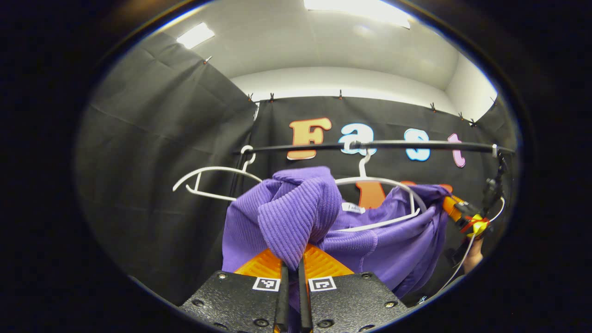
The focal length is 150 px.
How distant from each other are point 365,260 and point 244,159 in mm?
461

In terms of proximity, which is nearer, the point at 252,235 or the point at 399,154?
the point at 252,235

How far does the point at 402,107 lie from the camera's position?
79.4cm

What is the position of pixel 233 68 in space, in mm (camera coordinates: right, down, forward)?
(-1094, -2035, 1878)

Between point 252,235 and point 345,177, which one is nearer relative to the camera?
point 252,235

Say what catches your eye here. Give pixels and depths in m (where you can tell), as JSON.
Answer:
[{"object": "purple garment", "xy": [296, 217], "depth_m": 0.103}, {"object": "white hanger", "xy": [364, 179]}]

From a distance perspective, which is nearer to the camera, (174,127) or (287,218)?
(287,218)

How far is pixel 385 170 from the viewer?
27.70 inches

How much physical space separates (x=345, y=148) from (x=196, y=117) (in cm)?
76.8

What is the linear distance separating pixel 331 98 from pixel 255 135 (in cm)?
65.9

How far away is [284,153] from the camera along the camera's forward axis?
3.023 feet

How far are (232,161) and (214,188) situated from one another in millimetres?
245

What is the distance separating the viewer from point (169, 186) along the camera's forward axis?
0.482 metres

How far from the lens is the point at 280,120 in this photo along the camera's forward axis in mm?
1019

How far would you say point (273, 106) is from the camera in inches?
43.15

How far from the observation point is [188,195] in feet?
1.890

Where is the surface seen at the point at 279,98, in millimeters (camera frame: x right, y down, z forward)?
(-131, -669, 1113)

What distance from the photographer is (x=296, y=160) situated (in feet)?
2.878
